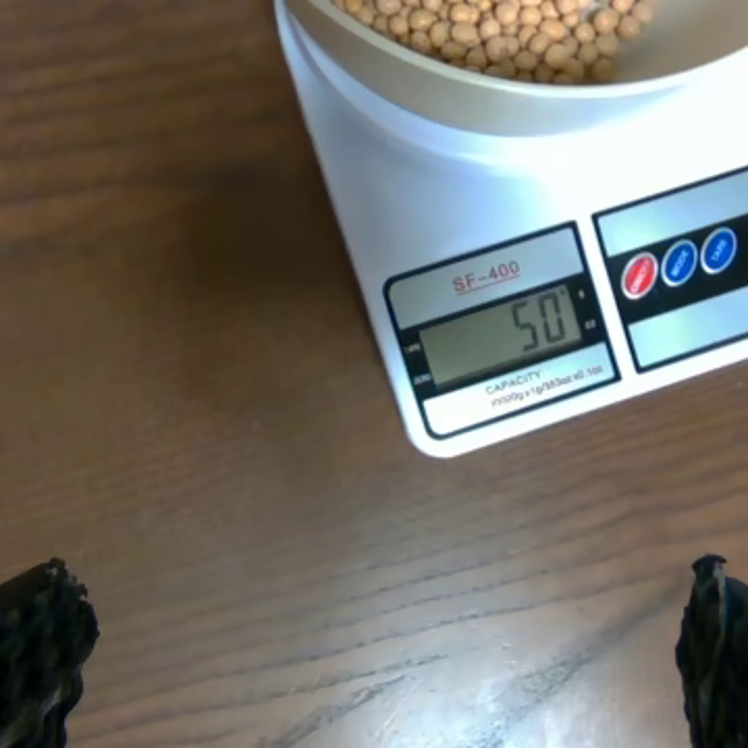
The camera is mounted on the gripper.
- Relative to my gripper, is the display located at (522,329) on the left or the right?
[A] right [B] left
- [A]
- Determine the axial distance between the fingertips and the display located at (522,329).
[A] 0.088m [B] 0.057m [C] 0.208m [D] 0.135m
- [D]
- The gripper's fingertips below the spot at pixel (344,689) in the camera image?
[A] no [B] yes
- [A]
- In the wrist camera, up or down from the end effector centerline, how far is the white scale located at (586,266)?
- up by 0.006m
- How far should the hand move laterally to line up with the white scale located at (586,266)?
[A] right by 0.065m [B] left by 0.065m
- [A]
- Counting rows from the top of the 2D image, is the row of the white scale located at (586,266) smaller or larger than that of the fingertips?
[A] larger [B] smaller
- [B]
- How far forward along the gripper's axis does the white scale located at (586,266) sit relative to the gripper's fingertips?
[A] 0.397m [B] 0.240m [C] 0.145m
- [C]
